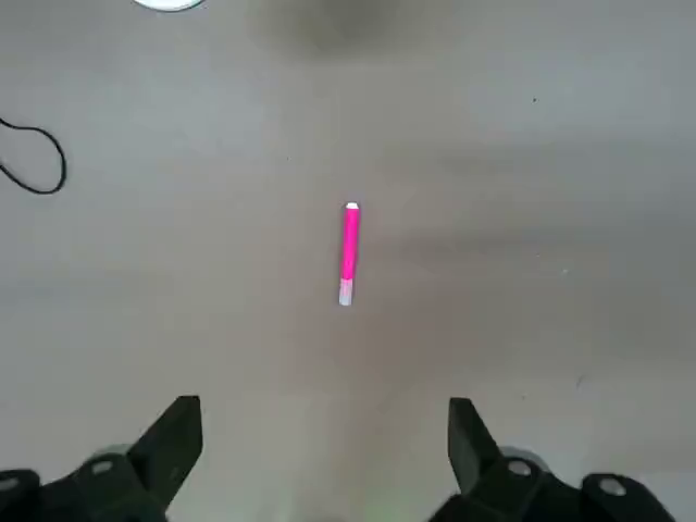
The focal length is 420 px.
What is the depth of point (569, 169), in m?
0.520
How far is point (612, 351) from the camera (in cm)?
59.7
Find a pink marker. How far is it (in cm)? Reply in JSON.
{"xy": [351, 216], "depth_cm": 52.1}
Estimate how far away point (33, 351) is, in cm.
57.2
